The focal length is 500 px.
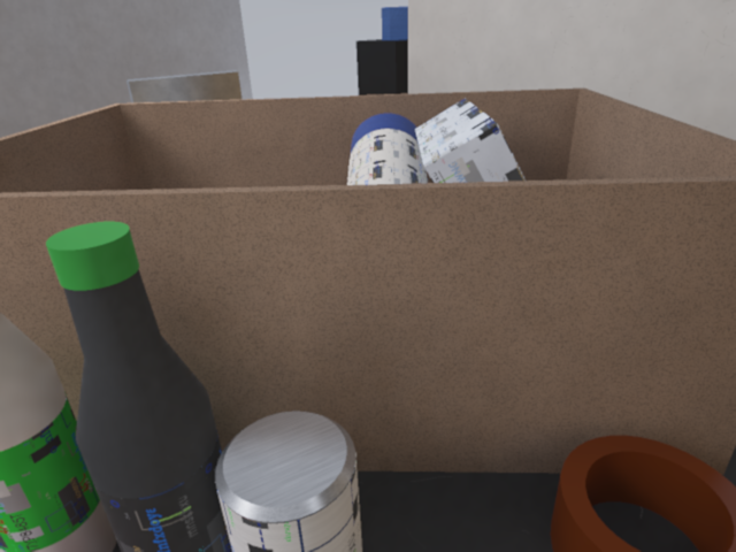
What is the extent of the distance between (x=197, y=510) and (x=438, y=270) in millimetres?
180

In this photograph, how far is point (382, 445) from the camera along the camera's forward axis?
1.192 ft

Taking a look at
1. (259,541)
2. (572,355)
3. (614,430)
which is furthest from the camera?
(614,430)

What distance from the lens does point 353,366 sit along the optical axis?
331 millimetres

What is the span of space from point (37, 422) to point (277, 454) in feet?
0.44

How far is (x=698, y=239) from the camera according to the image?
0.918 feet

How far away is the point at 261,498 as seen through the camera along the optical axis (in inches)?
8.39

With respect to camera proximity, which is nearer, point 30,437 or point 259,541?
point 259,541

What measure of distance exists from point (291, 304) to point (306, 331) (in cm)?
2.2

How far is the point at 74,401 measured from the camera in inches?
14.09

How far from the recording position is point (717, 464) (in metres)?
0.36

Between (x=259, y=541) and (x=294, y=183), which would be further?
(x=294, y=183)

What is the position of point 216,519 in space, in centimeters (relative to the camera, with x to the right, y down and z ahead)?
(-7.8, 12.6, 25.7)

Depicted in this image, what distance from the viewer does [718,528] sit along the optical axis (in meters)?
0.29

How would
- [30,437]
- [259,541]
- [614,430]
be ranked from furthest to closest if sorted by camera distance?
[614,430] → [30,437] → [259,541]

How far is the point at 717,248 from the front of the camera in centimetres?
28.2

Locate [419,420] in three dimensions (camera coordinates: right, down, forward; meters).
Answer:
(0.036, 0.102, 0.350)

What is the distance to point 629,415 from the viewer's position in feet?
1.11

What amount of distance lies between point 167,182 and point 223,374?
1.440 feet

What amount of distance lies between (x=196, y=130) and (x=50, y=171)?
19.4 cm

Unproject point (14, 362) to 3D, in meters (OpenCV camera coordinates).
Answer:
(-0.180, 0.044, 0.253)

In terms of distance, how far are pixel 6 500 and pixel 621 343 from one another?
1.197 feet
